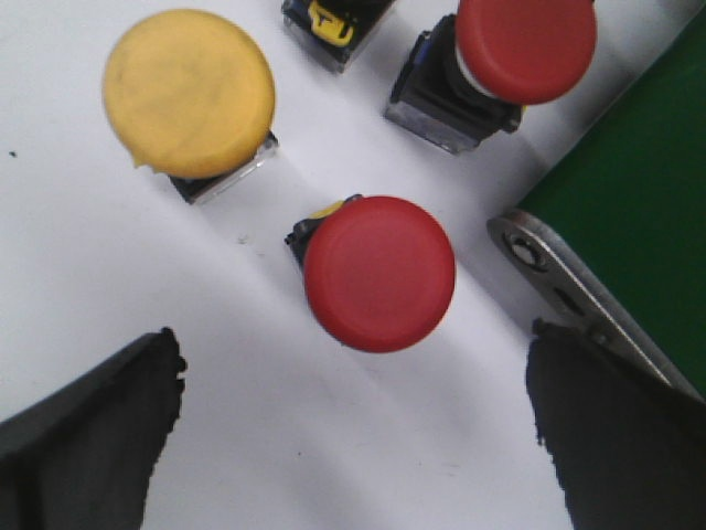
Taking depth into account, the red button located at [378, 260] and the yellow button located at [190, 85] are 59 mm apart.
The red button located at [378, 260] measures 37 mm across.
